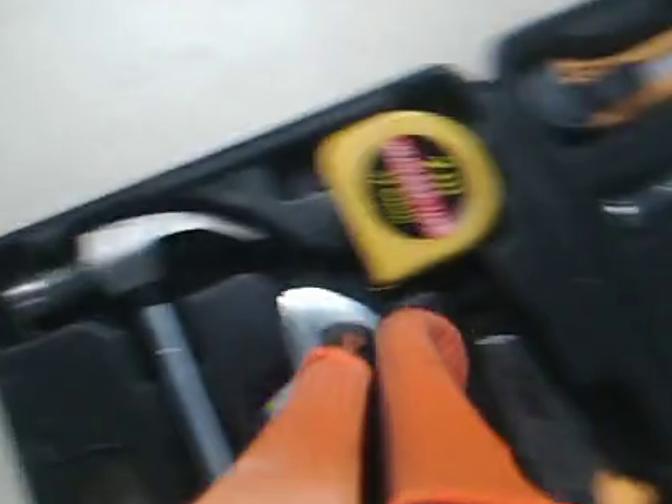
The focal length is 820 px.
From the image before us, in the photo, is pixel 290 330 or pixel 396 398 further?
pixel 290 330

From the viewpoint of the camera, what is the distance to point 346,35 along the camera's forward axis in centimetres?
33.9

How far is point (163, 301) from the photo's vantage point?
0.996ft

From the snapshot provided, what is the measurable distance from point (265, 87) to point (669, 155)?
0.164 meters

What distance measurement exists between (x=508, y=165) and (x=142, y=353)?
0.491 feet

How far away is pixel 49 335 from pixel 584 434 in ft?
0.622

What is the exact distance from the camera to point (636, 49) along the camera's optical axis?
326 millimetres

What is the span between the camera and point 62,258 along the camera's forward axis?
0.306m

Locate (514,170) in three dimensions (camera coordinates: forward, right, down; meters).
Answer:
(0.307, 0.068, -0.031)

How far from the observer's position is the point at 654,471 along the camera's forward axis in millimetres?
282

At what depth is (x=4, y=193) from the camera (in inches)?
13.14

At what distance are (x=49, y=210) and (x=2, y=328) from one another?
52 millimetres

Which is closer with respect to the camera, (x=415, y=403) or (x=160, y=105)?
(x=415, y=403)

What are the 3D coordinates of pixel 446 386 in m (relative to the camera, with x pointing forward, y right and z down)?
(0.098, 0.013, 0.016)

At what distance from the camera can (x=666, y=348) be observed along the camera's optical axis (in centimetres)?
29.0

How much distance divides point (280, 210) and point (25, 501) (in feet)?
0.452

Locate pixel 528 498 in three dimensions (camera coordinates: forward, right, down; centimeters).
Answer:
(7.7, 1.8, 2.2)

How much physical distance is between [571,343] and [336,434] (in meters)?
0.219

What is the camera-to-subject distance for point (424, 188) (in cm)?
30.5

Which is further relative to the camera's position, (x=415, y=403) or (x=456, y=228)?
(x=456, y=228)

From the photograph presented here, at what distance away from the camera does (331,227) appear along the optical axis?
0.307 metres
